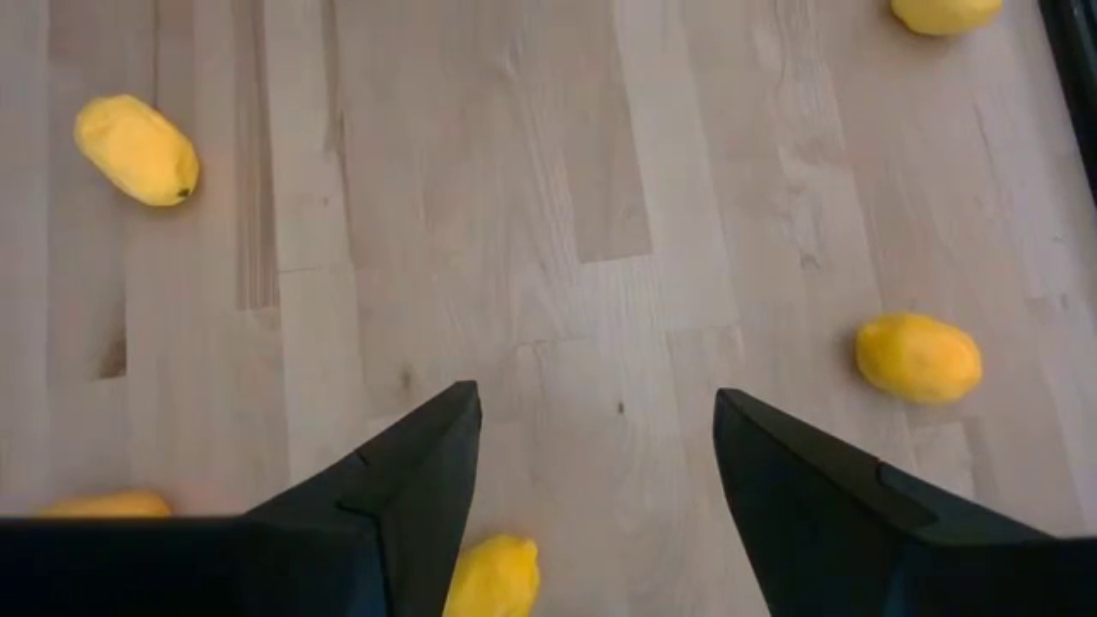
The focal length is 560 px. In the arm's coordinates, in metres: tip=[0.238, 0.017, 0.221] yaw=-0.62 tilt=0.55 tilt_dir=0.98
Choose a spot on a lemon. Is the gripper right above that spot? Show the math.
Lemon: at (494, 576)
Where the gripper would land: (577, 413)
Offset right in the picture ~ -0.043 m
Offset up in the picture ~ -0.081 m
Picture right, in the arm's axes = (cos(yaw), sin(yaw)) = (cos(-0.62), sin(-0.62)) = (0.814, -0.581)
Picture up, in the arm's axes = (-sin(yaw), cos(yaw)) = (0.581, 0.814)
Move = offset right * picture right + offset up * picture up = -0.043 * (0.814, -0.581) + (-0.081) * (0.581, 0.814) = (-0.082, -0.041) m
New position = tip + move = (0.238, 0.017) + (-0.082, -0.041) = (0.156, -0.024) m
Distance to move = sqrt((-0.082)**2 + (-0.041)**2) = 0.092 m
Lined up (within 0.02 m)? 0.092 >= 0.02, so no
